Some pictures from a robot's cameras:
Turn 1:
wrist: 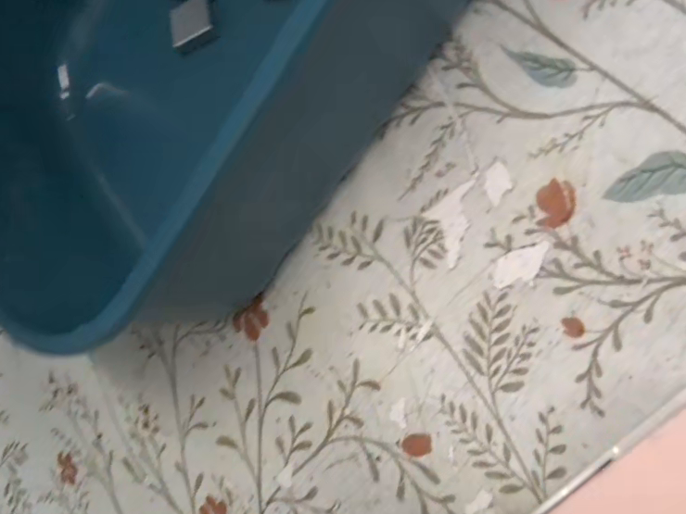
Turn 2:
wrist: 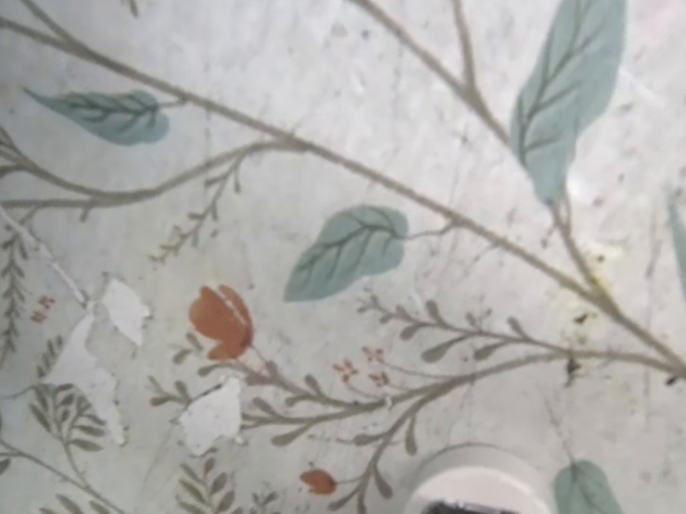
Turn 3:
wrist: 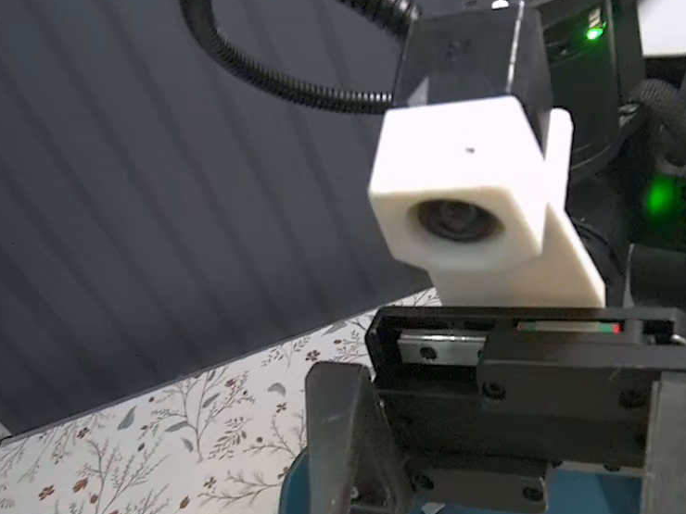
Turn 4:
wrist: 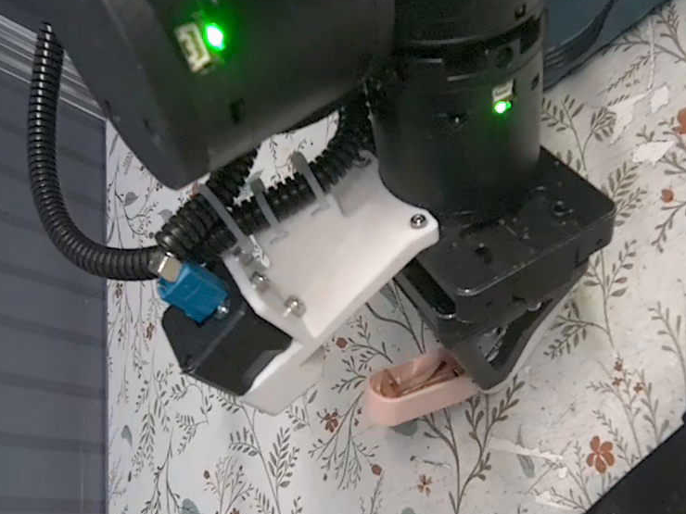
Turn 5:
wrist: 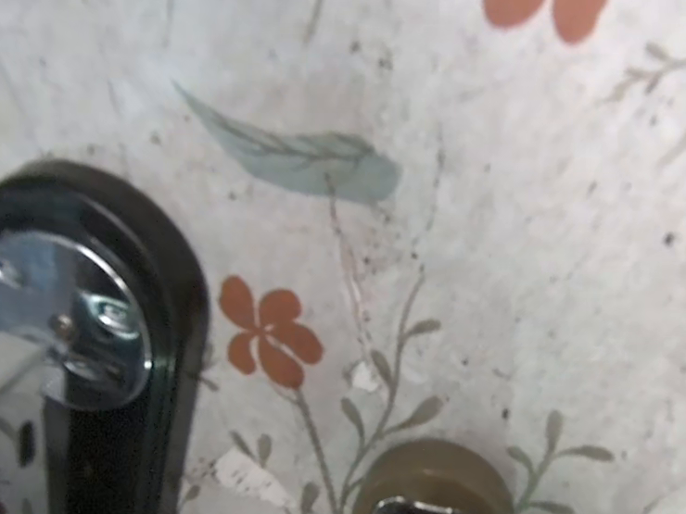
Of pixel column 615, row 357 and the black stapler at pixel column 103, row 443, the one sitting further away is the black stapler at pixel column 103, row 443.
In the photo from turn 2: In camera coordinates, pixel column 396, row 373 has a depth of 105 millimeters.
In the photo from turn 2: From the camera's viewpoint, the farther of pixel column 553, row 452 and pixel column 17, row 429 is pixel column 17, row 429.
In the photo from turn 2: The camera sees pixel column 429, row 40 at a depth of 93 millimeters.
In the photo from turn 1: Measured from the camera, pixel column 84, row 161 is 276 millimeters away.
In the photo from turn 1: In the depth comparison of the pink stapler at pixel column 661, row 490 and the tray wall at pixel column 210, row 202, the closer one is the pink stapler.
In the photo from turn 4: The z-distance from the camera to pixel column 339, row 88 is 154 millimeters.
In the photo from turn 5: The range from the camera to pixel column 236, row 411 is 112 millimeters.
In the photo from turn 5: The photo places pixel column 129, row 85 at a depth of 96 millimeters.
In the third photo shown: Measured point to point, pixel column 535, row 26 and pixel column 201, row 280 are 635 millimeters apart.
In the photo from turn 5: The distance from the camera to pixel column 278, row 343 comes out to 104 millimeters.
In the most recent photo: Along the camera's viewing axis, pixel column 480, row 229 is 87 millimeters out.
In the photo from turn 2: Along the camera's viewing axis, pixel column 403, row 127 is 96 millimeters out.
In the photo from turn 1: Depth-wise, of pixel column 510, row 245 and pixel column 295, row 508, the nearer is pixel column 510, row 245.
